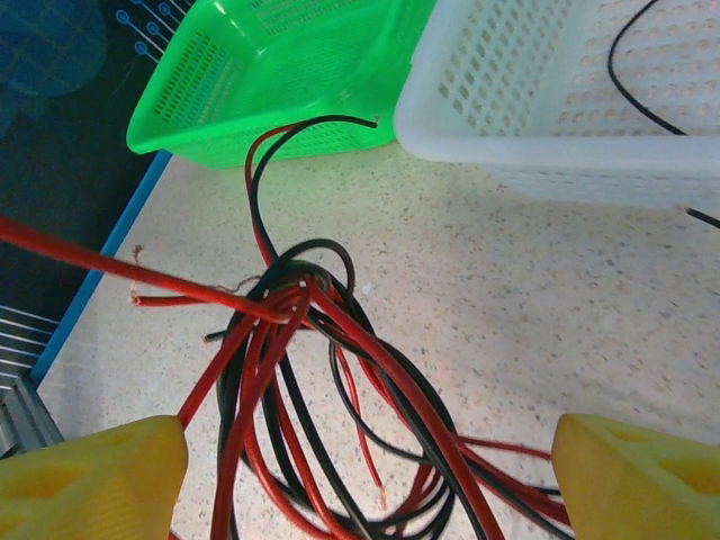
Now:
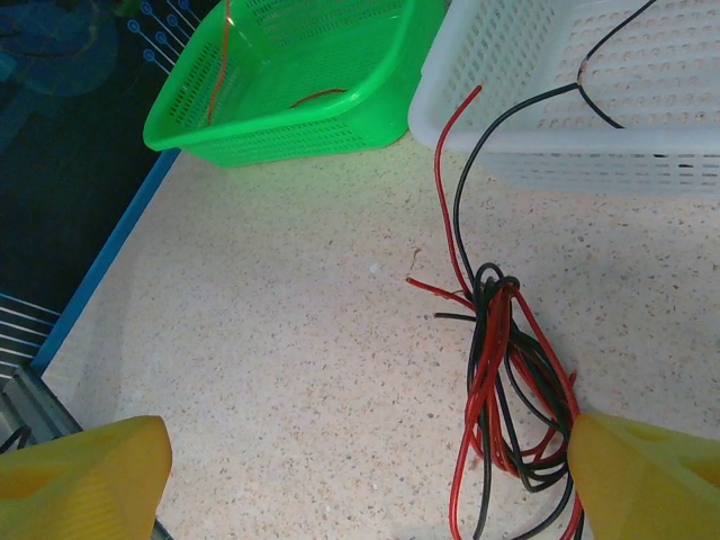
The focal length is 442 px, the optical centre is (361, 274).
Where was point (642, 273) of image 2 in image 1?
[690, 311]
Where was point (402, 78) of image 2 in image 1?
[397, 67]
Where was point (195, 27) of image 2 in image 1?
[185, 15]
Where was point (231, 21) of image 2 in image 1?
[220, 8]
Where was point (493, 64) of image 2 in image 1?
[502, 48]
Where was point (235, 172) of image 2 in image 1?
[227, 174]
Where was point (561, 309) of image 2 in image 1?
[585, 352]
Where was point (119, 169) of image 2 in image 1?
[114, 170]
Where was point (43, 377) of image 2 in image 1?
[39, 390]
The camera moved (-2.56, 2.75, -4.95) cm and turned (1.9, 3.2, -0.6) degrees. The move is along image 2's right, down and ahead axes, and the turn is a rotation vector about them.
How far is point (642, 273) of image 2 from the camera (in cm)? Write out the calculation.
Match in image 1: (690, 311)
Lens distortion: small
With the camera's turn undone = (690, 311) rotated by (-1.9, -3.2, 0.6) degrees = (654, 327)
Disparity in y = 327 - 273 = 54 px
Pixels from centre = 327 - 274 = 53 px
Depth = (focal length * move down - pixels from centre * move ahead) / disparity = (442 * 2.75 - 53 * (-4.95)) / 54 = (1215.5 - (-262.35)) / 54 = 1477.85 / 54 = 27.4 cm
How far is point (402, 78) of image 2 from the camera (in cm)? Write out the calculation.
Match in image 1: (397, 67)
Lens distortion: small
With the camera's turn undone = (397, 67) rotated by (-1.9, -3.2, 0.6) degrees = (374, 85)
Disparity in x = 374 - 402 = -28 px
Pixels from centre = 374 - 361 = 13 px
Depth = (focal length * move right - pixels from centre * move ahead) / disparity = (442 * (-2.56) - 13 * (-4.95)) / (-28) = (-1131.52 - (-64.35)) / (-28) = -1067.17 / (-28) = 38.1 cm
